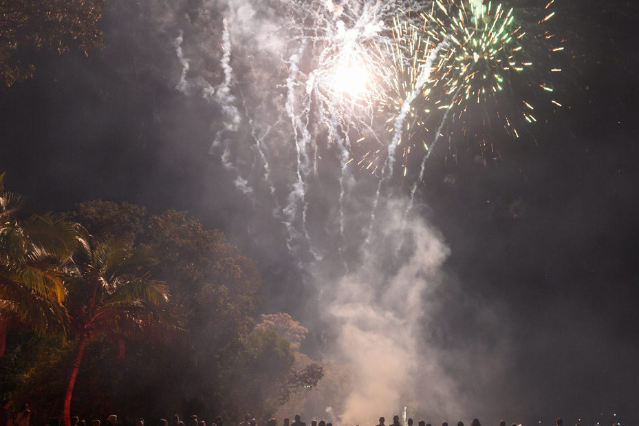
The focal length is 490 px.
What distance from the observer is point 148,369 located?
26.7 m

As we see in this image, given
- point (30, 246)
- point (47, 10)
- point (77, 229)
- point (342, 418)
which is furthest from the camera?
point (342, 418)

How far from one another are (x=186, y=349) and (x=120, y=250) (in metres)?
6.44

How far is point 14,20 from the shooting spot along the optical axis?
46.8ft

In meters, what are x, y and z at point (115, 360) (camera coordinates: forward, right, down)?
(26.74, -9.99, 7.42)

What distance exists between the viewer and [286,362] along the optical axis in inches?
1375

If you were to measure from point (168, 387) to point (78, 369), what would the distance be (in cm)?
423

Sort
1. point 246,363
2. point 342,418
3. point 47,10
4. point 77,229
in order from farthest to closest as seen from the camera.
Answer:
point 342,418 → point 246,363 → point 77,229 → point 47,10

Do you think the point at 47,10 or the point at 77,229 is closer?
the point at 47,10

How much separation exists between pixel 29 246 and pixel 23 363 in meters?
6.00

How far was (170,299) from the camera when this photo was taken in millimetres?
26938

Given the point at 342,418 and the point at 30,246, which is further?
the point at 342,418

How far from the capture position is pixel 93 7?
48.3 ft

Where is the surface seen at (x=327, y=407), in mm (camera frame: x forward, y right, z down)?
(72613, 1690, 28151)

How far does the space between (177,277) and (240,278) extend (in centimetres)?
369

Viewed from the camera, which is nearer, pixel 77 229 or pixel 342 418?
pixel 77 229

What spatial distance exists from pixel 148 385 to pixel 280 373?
33.2 ft

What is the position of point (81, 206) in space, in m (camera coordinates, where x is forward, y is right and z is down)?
(32.95, -14.41, -0.48)

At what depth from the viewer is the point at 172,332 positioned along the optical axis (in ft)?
85.6

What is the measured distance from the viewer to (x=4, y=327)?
19887 mm

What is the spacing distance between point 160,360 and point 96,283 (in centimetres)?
557

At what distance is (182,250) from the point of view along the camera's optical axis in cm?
2886

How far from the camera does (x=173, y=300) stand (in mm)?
27579
